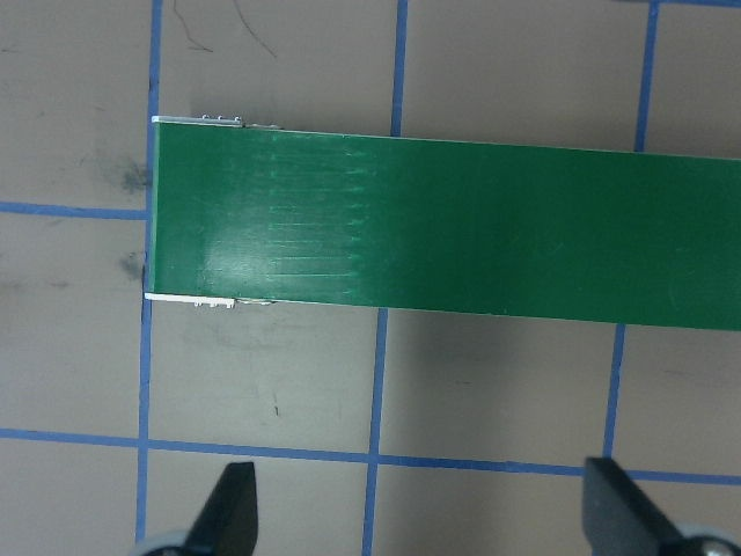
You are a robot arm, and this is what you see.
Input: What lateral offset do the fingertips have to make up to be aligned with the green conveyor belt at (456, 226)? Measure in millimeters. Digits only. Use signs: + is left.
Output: -60
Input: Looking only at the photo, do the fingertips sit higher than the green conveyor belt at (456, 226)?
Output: no
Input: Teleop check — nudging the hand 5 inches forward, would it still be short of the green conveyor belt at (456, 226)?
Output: yes
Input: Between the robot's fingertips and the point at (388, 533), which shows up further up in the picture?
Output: the robot's fingertips
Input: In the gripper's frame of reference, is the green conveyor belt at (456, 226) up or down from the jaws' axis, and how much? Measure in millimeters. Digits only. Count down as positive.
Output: -71
